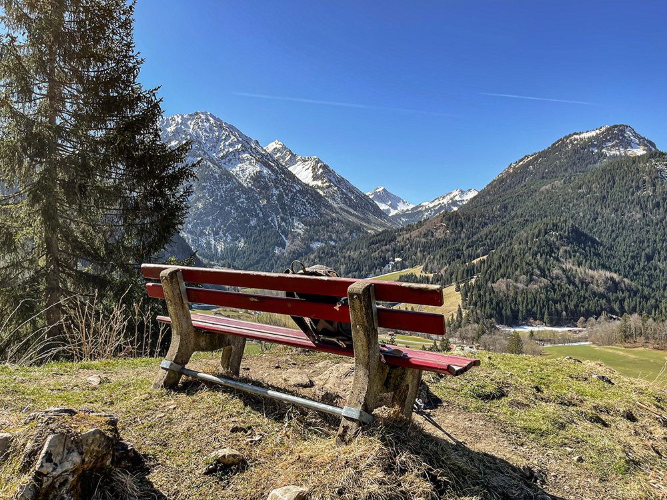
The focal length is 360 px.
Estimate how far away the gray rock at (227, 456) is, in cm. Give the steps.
Opposite edges: (209, 454), (244, 458)
Real size ≈ 26.9 cm
Size in the image = sqrt((244 - 209)^2 + (458 - 454)^2) = 35 px
Distance from the camera = focal length * real size / size in the image = 360 * 26.9 / 35 = 276.7 cm
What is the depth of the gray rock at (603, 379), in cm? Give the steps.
Opposite edges: (592, 375), (614, 383)
Real size ≈ 41.9 cm
Size in the image = sqrt((614 - 592)^2 + (383 - 375)^2) = 23 px
Distance from the camera = focal length * real size / size in the image = 360 * 41.9 / 23 = 655.8 cm
